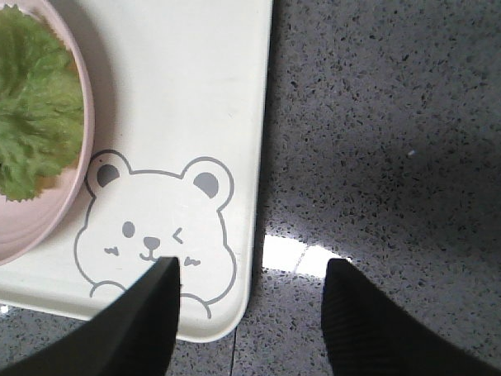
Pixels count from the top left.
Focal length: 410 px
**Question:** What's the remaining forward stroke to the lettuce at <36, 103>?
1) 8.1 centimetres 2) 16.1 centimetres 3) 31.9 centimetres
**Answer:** 2

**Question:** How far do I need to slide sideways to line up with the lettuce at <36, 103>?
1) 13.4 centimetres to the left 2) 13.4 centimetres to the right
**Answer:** 1

